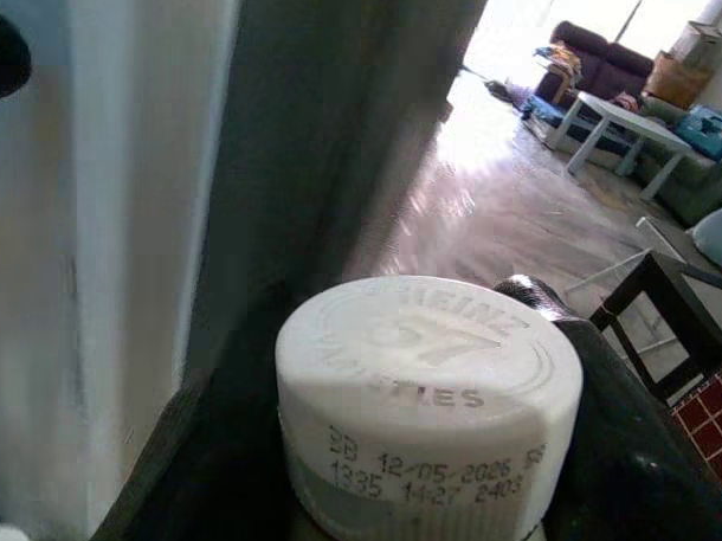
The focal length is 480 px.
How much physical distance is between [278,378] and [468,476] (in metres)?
0.02

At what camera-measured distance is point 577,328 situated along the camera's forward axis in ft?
0.23

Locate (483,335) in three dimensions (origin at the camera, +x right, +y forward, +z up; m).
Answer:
(0.016, 0.063, -0.009)

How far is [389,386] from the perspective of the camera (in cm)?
5.6

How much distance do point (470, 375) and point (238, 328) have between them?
3.2 cm

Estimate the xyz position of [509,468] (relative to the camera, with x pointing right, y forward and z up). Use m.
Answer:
(0.016, 0.053, -0.022)

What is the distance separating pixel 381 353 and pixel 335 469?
0.01 meters

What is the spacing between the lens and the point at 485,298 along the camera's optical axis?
71mm

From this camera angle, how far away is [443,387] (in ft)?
0.18

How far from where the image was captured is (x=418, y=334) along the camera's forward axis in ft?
0.20

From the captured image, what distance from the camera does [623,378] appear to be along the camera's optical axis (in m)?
0.06

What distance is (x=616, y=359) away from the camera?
6.6 centimetres

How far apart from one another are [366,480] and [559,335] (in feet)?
0.10

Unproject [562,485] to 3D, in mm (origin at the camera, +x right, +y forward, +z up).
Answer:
(25, 61, -27)

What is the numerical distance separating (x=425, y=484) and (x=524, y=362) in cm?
1.9

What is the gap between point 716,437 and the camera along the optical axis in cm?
74.9

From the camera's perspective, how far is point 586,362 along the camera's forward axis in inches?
2.51
